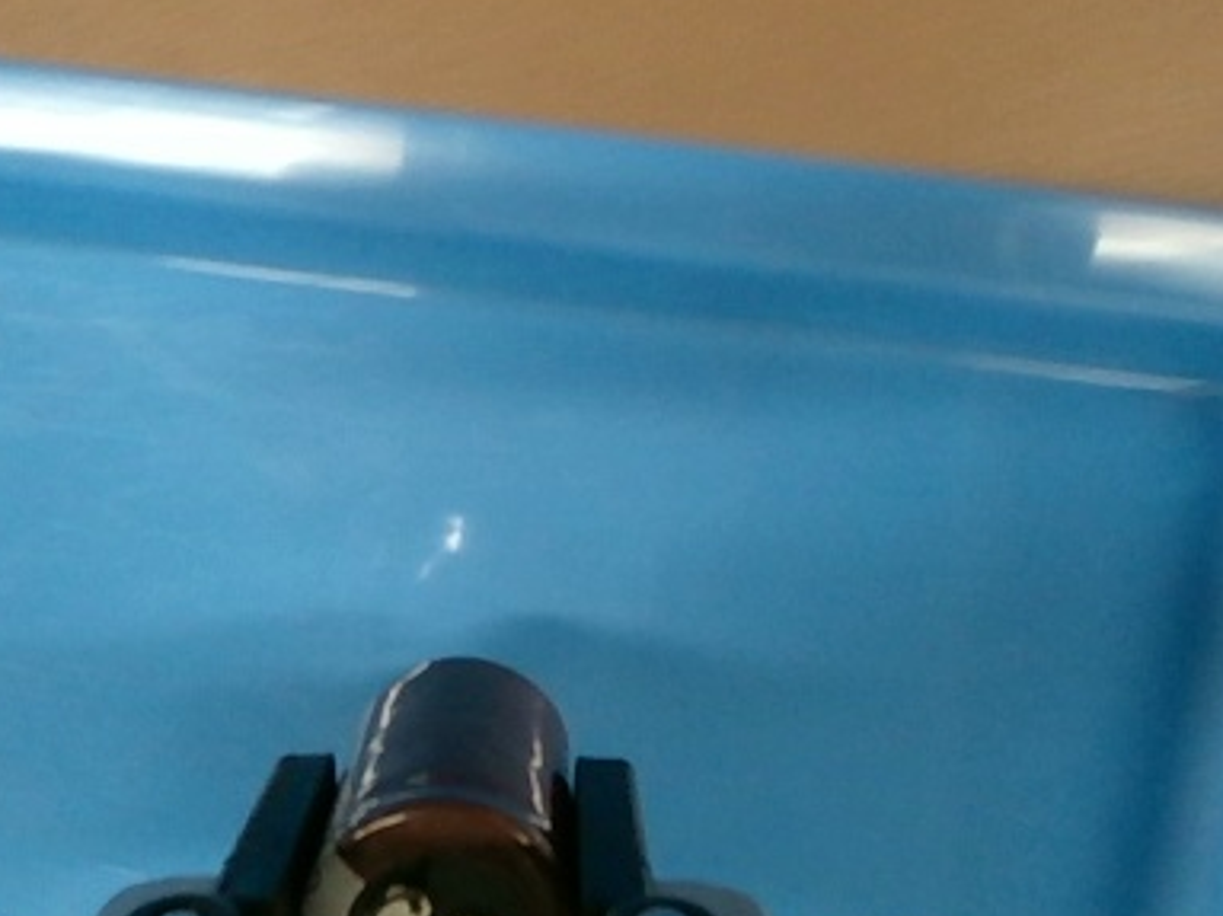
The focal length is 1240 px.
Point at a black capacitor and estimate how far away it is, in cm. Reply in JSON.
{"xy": [445, 850], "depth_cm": 13.3}
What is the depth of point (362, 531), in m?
0.192
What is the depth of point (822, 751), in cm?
19.8
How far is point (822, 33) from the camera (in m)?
0.181
